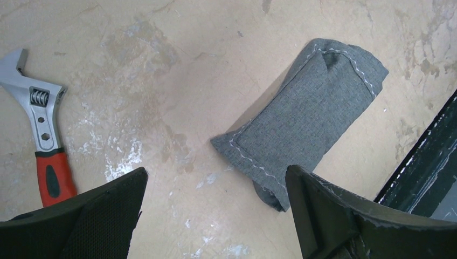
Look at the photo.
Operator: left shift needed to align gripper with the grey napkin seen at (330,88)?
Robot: no
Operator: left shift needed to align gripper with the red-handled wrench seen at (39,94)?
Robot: yes
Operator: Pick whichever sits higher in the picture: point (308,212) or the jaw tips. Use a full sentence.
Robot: The jaw tips are higher in the picture.
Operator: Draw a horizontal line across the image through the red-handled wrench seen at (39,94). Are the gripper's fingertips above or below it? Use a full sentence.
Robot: In the image, the gripper's fingertips are below the red-handled wrench seen at (39,94).
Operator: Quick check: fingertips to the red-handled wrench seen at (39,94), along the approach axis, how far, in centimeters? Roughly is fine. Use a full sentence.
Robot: The approach depth from the fingertips to the red-handled wrench seen at (39,94) is about 13 centimeters.
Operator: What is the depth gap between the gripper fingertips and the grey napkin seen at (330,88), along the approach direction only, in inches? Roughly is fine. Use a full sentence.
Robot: To be level with the grey napkin seen at (330,88), the gripper must still advance 8 inches.
